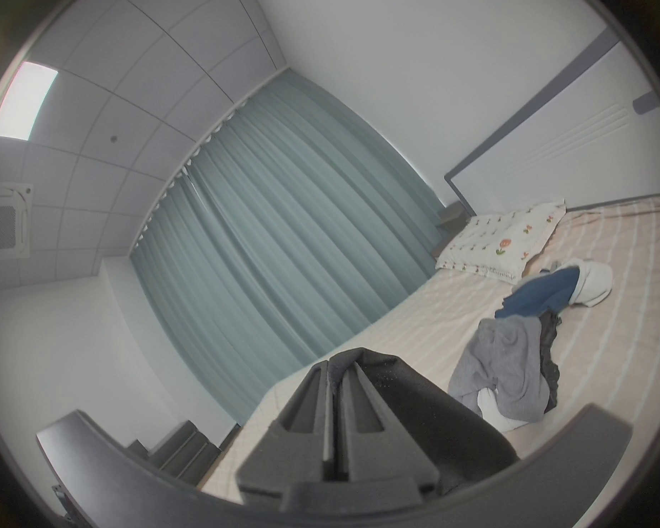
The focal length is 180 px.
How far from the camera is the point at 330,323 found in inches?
59.79

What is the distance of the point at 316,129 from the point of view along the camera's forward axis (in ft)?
4.770

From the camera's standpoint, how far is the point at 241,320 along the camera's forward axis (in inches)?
64.08

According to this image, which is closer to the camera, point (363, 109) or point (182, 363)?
point (363, 109)

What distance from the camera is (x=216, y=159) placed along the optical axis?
158.9 centimetres

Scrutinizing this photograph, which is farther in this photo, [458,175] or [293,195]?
[293,195]

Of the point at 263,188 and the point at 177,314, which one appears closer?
the point at 263,188

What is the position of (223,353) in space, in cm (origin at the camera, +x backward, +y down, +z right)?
(-168.9, 95.6, -114.4)

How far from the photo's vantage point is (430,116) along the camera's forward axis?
2.605ft

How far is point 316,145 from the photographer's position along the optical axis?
4.788 feet

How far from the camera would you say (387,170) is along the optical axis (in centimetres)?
142.0

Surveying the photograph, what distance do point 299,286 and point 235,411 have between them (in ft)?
6.184

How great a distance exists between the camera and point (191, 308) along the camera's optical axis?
5.638 ft

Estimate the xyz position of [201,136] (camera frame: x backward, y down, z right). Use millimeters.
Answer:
(-1548, -1428, -1426)

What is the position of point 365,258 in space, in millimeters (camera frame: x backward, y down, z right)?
(-1452, -45, 283)

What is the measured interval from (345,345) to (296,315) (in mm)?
550

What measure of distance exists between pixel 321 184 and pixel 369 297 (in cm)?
100.8

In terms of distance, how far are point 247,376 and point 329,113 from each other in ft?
8.972

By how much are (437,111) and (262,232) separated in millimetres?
1527

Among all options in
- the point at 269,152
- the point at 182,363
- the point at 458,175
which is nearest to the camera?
the point at 458,175

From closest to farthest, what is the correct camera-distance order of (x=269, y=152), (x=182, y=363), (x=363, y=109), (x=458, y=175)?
1. (x=458, y=175)
2. (x=363, y=109)
3. (x=269, y=152)
4. (x=182, y=363)

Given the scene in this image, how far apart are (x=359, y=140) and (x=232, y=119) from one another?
1411 millimetres

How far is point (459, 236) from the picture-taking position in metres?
1.001
